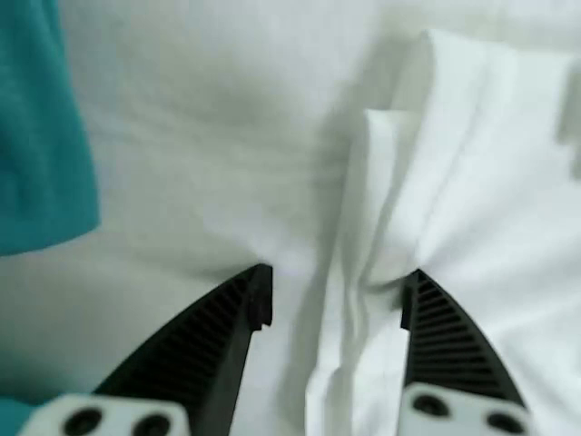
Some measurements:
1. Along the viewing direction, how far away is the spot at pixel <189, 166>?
0.126 m, roughly.
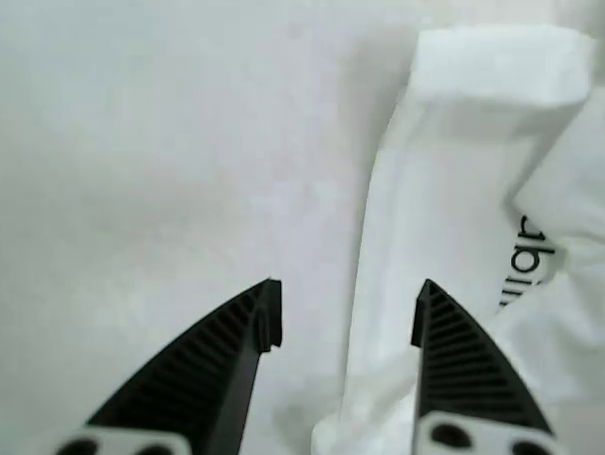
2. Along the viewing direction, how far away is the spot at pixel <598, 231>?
0.205 m, roughly.
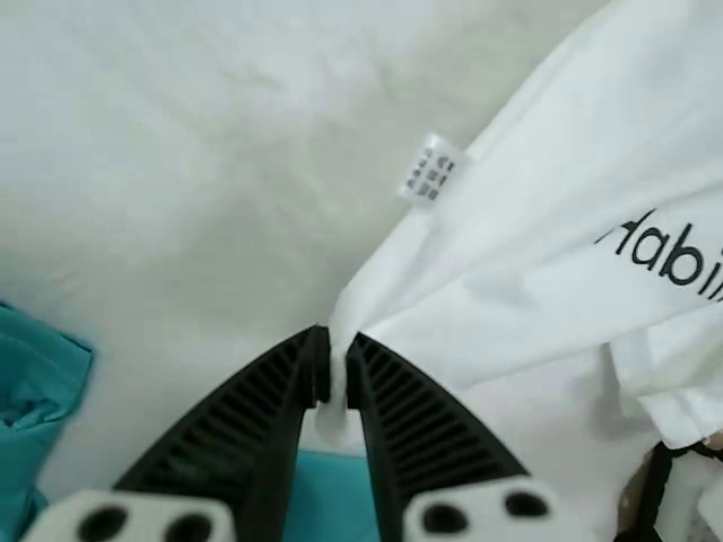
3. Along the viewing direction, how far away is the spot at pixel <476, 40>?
0.146 m, roughly.
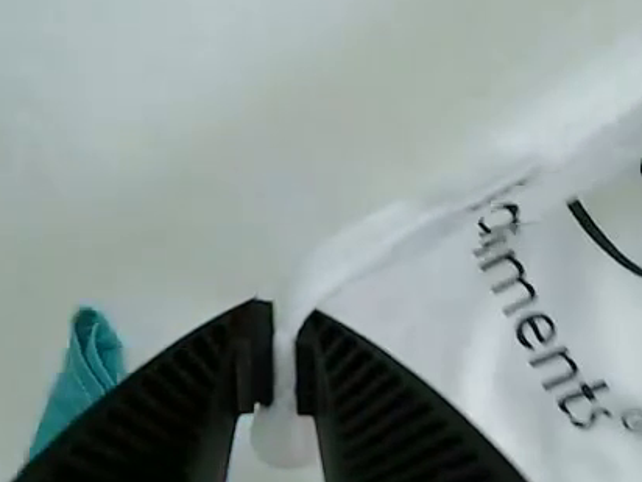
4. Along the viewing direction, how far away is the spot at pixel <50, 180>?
0.278 m, roughly.
